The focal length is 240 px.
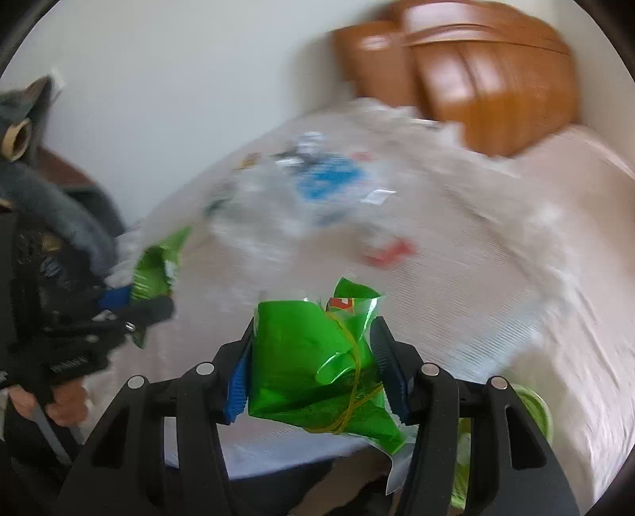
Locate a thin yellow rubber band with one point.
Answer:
(358, 364)

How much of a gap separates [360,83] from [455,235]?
1.378 feet

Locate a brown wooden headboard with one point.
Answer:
(496, 87)

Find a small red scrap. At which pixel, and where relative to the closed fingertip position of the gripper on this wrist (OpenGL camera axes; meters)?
(391,252), offset (0.065, 0.044, -0.080)

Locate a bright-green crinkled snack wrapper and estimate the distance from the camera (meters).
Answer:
(314,369), 0.082 meters

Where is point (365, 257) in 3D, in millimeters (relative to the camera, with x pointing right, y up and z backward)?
(50, 4, -249)

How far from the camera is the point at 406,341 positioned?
0.618 feet

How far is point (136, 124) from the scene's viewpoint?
0.395 metres

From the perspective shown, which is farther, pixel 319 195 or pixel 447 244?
pixel 319 195

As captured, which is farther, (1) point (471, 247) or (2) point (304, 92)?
(2) point (304, 92)

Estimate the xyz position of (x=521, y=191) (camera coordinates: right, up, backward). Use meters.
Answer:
(0.243, 0.083, -0.205)

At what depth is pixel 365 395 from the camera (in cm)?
9.1

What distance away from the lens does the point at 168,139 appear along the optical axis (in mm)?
459

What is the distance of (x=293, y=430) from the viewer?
174 millimetres

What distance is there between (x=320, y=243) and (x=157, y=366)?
0.274 meters

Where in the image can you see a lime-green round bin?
(534,409)

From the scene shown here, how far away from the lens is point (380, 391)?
9.2 cm

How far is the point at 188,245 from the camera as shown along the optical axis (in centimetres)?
37.6

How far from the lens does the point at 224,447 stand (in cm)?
17.7

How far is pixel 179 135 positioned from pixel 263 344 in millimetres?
591

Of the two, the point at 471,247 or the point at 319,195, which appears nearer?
the point at 471,247

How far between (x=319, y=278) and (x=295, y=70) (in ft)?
1.658
